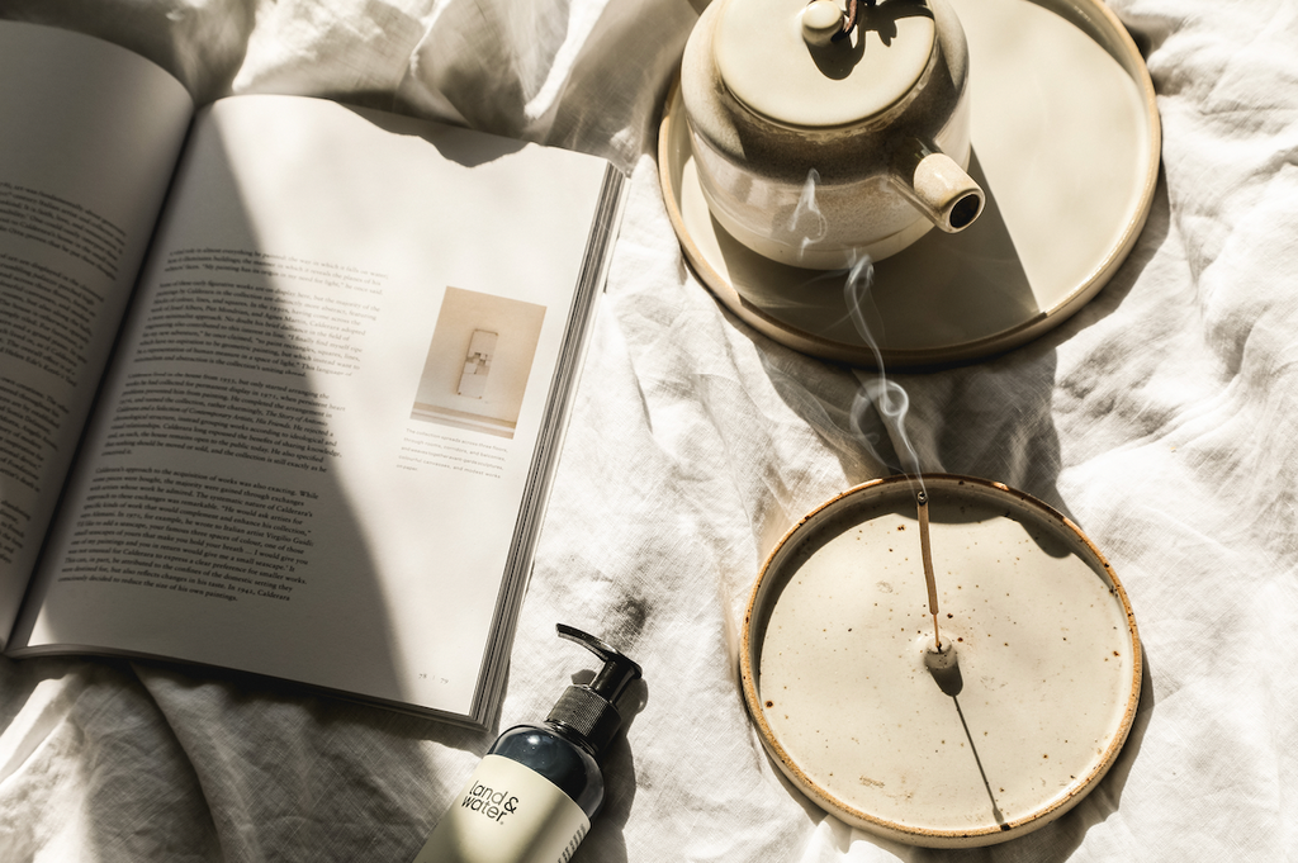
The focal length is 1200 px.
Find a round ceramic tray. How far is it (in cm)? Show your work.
Location: (915, 712)
Endpoints: (744, 624), (1137, 701)
Apparent size = sqrt((1137 - 744)^2 + (701 - 624)^2) = 400 px
Physical size: about 19.3 cm
Distance = focal length * physical size / apparent size = 1200 * 19.3 / 400 = 57.9 cm
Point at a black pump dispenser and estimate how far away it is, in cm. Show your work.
Location: (539, 776)
Endpoints: (469, 862), (630, 662)
Apparent size = sqrt((630 - 469)^2 + (862 - 662)^2) = 257 px
Physical size: about 12.3 cm
Distance = focal length * physical size / apparent size = 1200 * 12.3 / 257 = 57.4 cm
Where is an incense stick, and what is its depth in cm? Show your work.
Location: (928, 563)
Endpoints: (920, 492), (938, 650)
Apparent size = sqrt((938 - 920)^2 + (650 - 492)^2) = 159 px
Physical size: about 7.6 cm
Distance = focal length * physical size / apparent size = 1200 * 7.6 / 159 = 57.4 cm
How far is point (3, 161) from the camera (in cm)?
67.2
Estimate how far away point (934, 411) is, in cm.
64.5
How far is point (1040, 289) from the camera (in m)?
0.63
